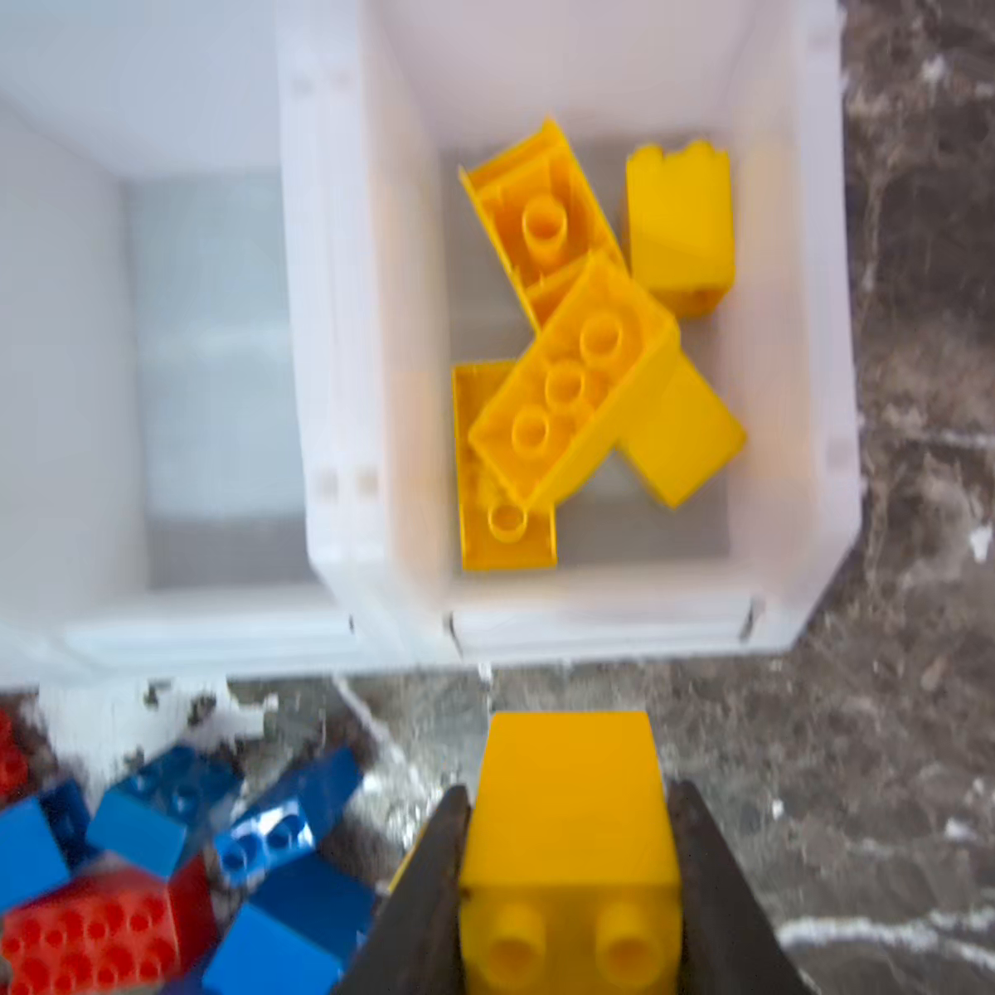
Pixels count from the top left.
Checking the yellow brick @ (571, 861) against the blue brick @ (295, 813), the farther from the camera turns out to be the blue brick.
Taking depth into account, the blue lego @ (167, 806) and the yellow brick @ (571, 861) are 18 cm apart.
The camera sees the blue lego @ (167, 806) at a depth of 19 cm.
